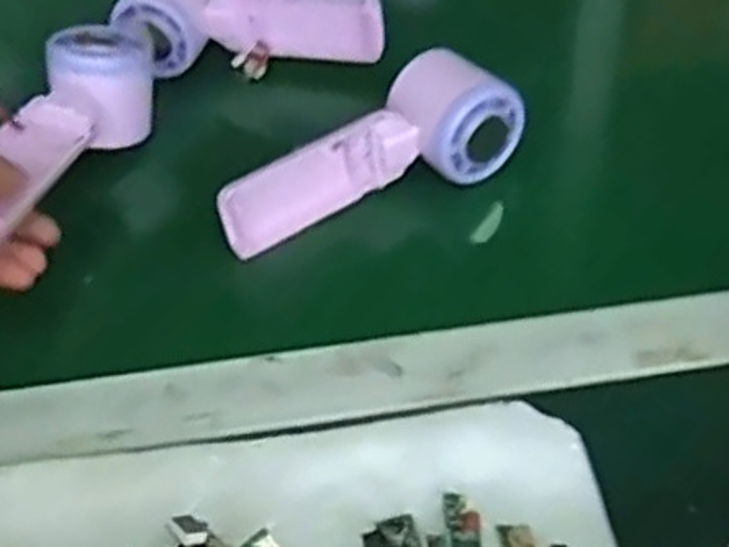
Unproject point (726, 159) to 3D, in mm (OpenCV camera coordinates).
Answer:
(322, -101, 838)

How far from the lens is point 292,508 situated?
363 millimetres

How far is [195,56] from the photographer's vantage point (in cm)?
60.3

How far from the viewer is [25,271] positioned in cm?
44.9

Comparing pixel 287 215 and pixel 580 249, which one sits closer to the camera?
pixel 287 215

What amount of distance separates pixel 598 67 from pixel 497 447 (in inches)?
21.37

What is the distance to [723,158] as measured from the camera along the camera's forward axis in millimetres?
838

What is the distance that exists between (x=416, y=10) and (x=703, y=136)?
0.928 ft

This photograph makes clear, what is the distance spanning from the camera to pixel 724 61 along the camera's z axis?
2.620 ft

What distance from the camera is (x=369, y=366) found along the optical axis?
427 millimetres

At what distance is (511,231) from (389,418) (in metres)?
0.534

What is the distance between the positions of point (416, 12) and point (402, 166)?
0.997ft

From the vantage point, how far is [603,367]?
0.418m

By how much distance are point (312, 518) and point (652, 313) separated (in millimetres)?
185

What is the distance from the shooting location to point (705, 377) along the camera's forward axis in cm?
41.2

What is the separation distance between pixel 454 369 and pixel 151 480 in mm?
137

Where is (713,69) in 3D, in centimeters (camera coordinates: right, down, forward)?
(29.9, -17.5, 80.7)

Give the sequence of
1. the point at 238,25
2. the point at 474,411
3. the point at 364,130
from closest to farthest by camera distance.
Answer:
the point at 474,411
the point at 364,130
the point at 238,25

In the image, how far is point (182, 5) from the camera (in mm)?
576

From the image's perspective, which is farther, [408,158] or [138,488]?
[408,158]

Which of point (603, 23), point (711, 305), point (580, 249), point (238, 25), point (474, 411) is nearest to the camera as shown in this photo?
point (474, 411)

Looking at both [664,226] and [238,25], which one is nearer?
[238,25]

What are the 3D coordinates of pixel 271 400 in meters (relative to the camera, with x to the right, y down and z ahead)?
(-0.041, 0.056, 0.417)
